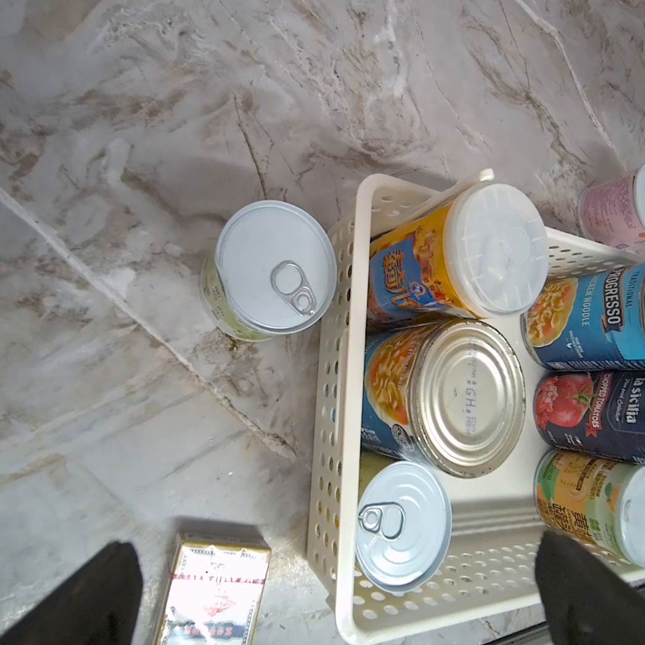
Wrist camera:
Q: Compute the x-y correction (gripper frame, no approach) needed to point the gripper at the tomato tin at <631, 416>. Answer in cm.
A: right: 23.1; down: 12.0
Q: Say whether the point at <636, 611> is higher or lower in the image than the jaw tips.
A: lower
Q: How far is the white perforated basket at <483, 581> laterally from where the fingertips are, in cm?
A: right: 10.3
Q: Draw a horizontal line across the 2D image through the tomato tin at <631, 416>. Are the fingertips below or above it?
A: below
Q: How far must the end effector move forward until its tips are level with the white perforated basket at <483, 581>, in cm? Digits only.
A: 12.4
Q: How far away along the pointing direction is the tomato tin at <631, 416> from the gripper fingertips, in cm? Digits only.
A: 19.9
